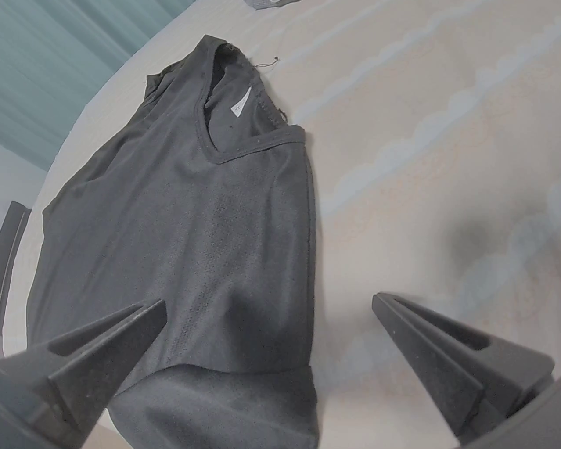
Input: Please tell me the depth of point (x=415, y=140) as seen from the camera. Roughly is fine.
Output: Around 11cm.
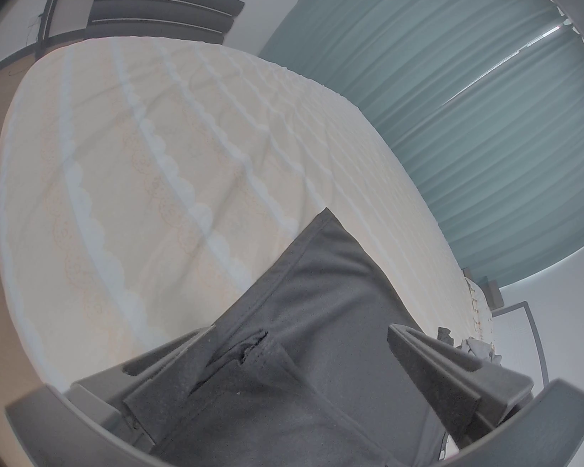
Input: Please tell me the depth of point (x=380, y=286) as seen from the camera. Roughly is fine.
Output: Around 24cm.
